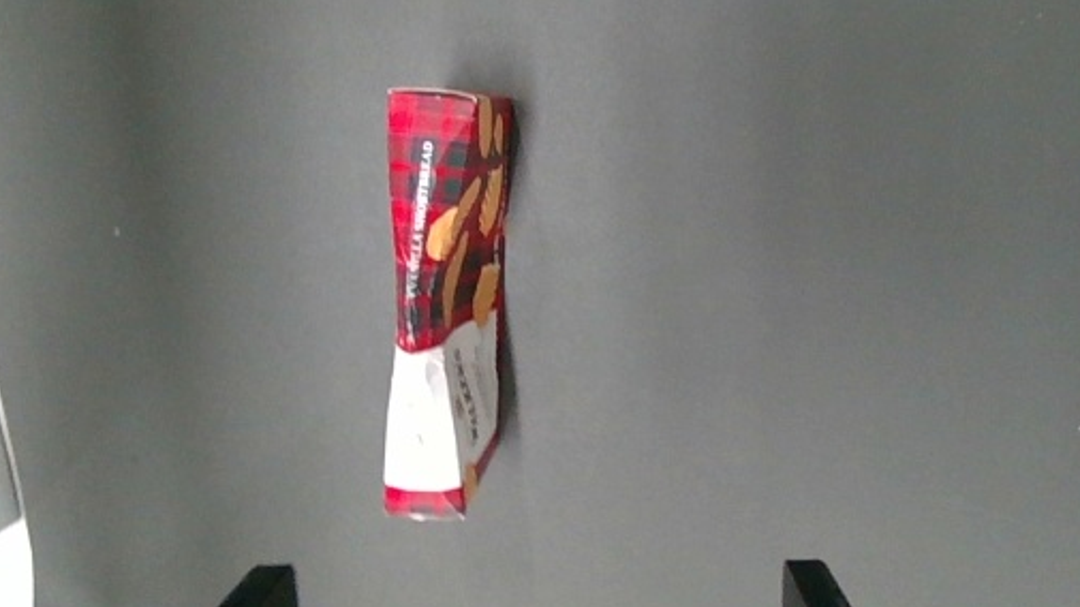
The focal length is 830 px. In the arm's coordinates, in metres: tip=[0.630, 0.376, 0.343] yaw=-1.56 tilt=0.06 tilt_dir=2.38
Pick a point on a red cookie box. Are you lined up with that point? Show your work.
Red cookie box: pixel (443, 306)
Spot straight below the gripper: (597, 275)
Offset right in the image ≈ -0.073 m
Offset up in the image ≈ 0.000 m
Image right, in the arm's axes = (cos(yaw), sin(yaw)) = (cos(-1.56), sin(-1.56)) = (0.011, -1.000)
Image up, in the arm's axes = (-sin(yaw), cos(yaw)) = (1.000, 0.011)
Move = offset right × image right + offset up × image up = -0.073 × (0.011, -1.000) + 0.000 × (1.000, 0.011) = (-0.001, 0.073) m
New position = tip + move = (0.630, 0.376) + (-0.001, 0.073) = (0.629, 0.449) m
Length of the move = √((-0.001)² + 0.073²) = 0.073 m
Lined up (within 0.02 m)? 0.073 ≥ 0.02, so no
